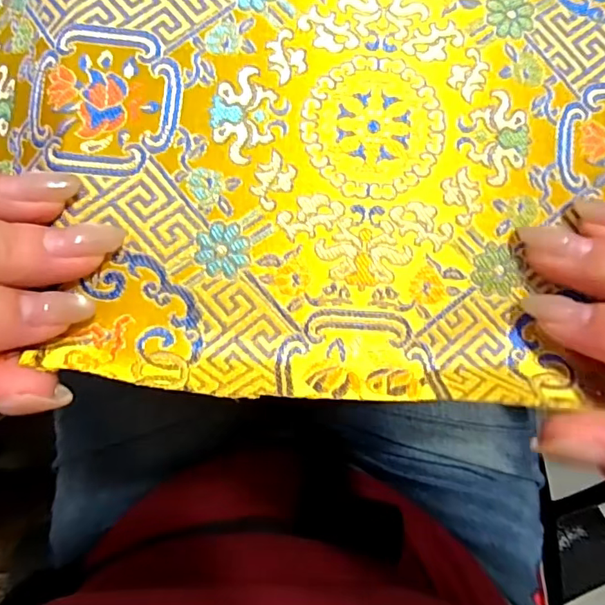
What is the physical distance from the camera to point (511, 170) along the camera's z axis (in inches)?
5.84

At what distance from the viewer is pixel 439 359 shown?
145 millimetres

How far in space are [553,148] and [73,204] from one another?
138mm

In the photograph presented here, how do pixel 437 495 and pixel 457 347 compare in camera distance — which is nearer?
pixel 457 347

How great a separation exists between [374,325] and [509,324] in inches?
1.52

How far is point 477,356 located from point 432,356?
1.3cm

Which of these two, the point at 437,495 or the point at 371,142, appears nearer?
the point at 371,142

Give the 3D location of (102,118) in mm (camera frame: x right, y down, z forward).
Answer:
(-56, -52, 135)

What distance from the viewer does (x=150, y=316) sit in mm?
136

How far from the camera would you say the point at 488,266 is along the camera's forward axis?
14.8cm

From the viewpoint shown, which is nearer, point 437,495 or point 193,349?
point 193,349

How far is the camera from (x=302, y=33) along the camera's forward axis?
5.55 inches

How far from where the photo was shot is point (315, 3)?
5.58 inches

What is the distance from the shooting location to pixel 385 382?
138mm

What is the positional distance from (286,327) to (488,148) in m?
0.079

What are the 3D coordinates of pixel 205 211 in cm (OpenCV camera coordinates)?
(-2.7, -2.6, 13.8)

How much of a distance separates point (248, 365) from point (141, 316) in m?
0.031

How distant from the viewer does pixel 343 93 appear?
14.3 cm

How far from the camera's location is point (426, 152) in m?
0.145

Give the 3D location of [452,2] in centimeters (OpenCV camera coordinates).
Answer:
(4.5, -9.1, 14.7)

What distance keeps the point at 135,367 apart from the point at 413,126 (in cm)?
10.1
